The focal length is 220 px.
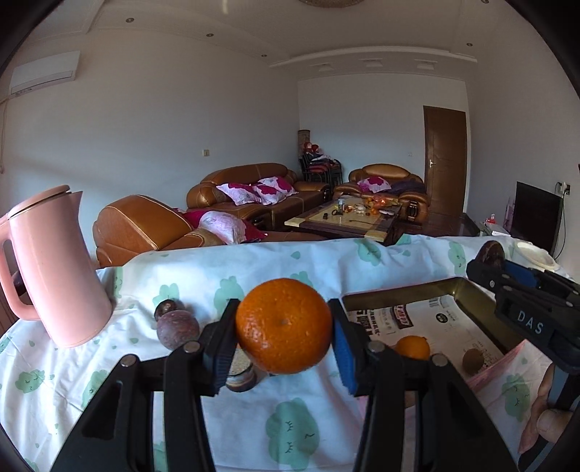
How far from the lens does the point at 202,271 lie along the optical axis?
0.984ft

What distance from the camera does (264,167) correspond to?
10.729ft

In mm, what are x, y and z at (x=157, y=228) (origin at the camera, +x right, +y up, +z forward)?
(-649, 104, 1007)

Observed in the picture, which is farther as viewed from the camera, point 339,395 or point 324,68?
point 324,68

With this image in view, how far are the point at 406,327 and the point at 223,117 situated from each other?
3.266 meters

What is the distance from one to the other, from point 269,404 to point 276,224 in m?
2.287

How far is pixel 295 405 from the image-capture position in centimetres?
16.0

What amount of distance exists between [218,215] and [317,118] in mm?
3888

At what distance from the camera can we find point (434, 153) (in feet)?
10.542

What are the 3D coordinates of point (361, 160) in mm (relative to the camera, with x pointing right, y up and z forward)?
(1542, 1742, 3979)

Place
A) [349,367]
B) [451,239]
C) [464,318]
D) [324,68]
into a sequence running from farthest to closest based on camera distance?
[324,68], [451,239], [464,318], [349,367]

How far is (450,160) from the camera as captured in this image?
10.158 ft

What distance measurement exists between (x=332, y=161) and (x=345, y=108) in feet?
3.987

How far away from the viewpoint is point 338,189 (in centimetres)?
349.7

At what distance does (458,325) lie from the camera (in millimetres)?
214

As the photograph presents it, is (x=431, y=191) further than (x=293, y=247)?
Yes

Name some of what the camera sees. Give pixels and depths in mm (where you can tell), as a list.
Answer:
- orange (283, 325): 90 mm
- tray (399, 293): 245 mm
- pink kettle (54, 265)

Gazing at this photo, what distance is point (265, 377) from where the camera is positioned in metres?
0.191
